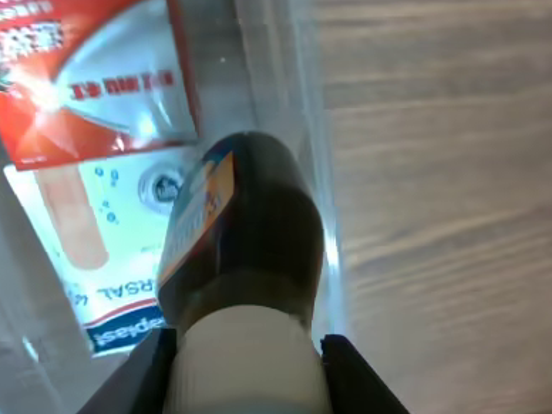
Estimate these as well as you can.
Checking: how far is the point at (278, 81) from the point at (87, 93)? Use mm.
100mm
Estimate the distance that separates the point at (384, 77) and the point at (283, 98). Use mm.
51mm
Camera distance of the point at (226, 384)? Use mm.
72mm
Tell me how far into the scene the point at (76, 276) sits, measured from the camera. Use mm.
183mm
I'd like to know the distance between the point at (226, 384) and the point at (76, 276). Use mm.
133mm
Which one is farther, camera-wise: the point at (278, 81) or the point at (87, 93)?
The point at (278, 81)
